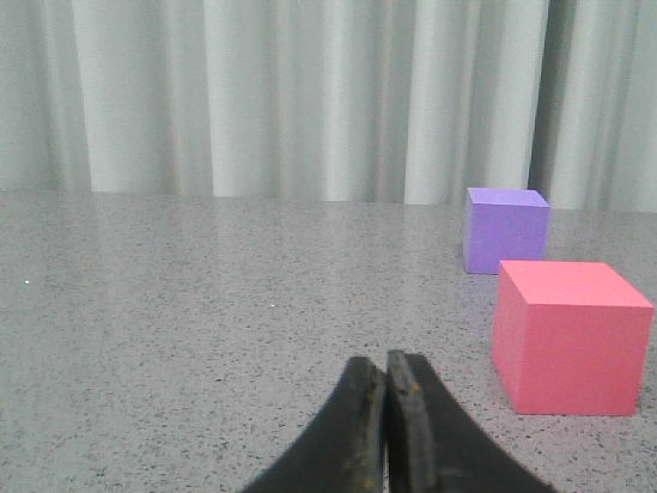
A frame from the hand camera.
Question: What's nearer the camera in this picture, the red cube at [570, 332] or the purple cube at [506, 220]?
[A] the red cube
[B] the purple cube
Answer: [A] the red cube

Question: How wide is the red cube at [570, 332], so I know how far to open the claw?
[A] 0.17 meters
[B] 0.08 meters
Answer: [B] 0.08 meters

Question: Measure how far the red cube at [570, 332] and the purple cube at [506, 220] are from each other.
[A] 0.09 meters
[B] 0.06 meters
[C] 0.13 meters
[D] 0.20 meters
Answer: [D] 0.20 meters

